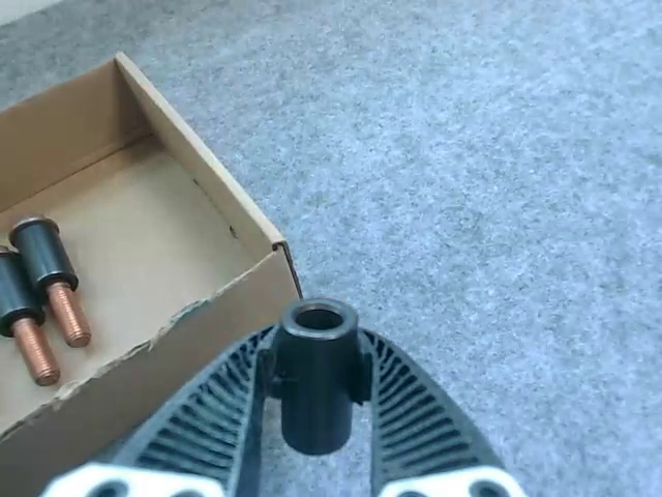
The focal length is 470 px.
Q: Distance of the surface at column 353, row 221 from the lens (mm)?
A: Its depth is about 227 mm.
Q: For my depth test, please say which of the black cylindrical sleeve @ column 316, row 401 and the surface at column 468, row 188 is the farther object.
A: The surface at column 468, row 188 lies farther out.
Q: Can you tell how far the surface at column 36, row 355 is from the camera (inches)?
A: 7.4 in.
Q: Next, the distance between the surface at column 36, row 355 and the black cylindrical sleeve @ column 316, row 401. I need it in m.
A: My estimate is 0.137 m.
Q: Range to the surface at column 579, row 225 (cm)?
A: Around 21.7 cm.
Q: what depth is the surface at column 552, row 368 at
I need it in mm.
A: I'd estimate 181 mm.
